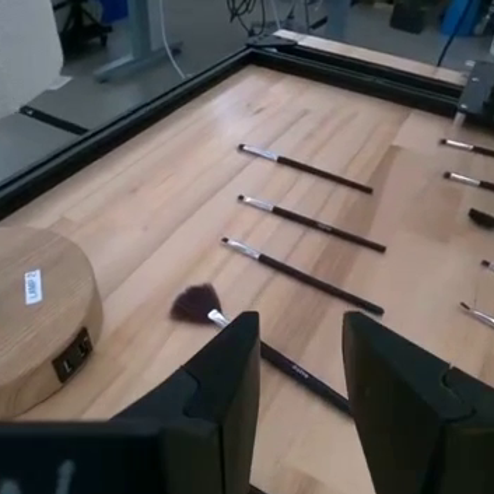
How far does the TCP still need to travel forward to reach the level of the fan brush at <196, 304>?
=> The fan brush at <196, 304> is 19.3 centimeters ahead.
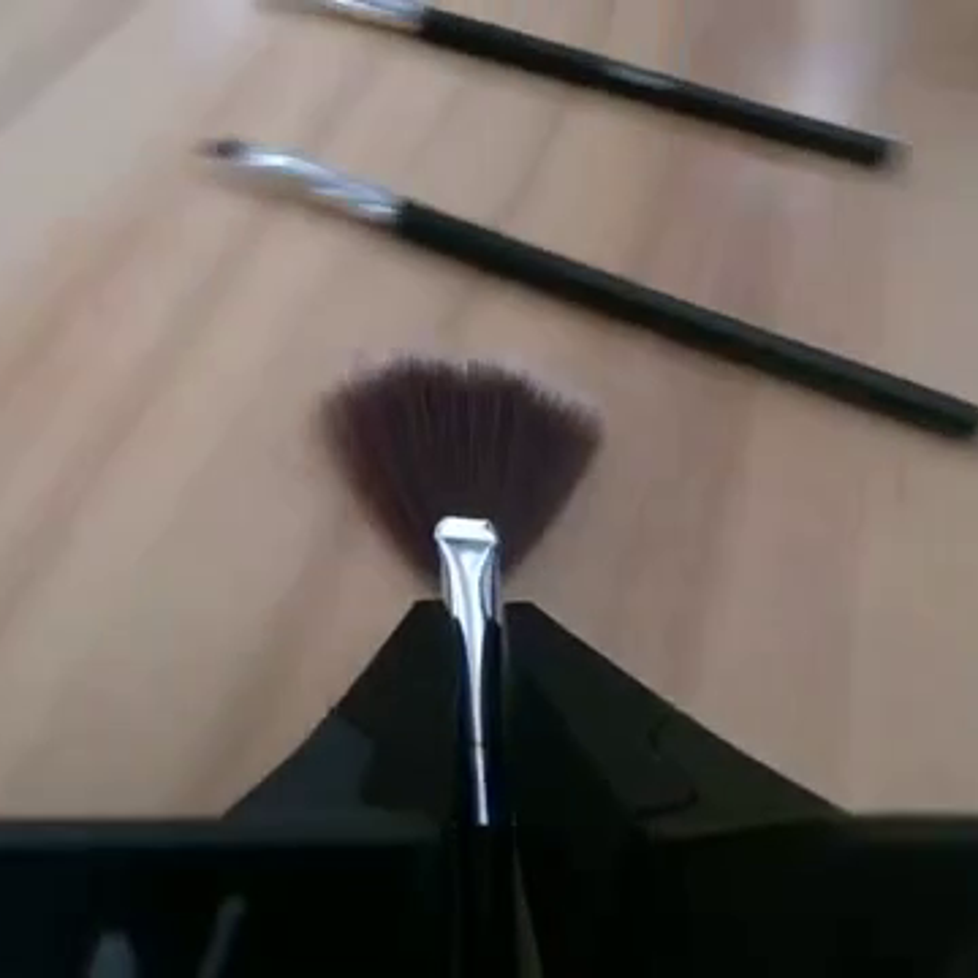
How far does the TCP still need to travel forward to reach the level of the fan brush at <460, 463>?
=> The fan brush at <460, 463> is 2.0 centimeters ahead.
